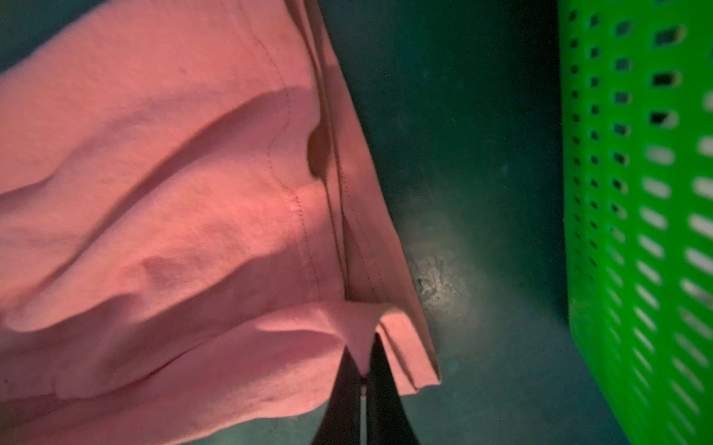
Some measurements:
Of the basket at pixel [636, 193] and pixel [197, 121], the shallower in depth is the basket at pixel [636, 193].
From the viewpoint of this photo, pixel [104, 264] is 12 cm away.
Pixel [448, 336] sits 14 cm from the camera.
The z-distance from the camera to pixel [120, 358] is 14 cm.
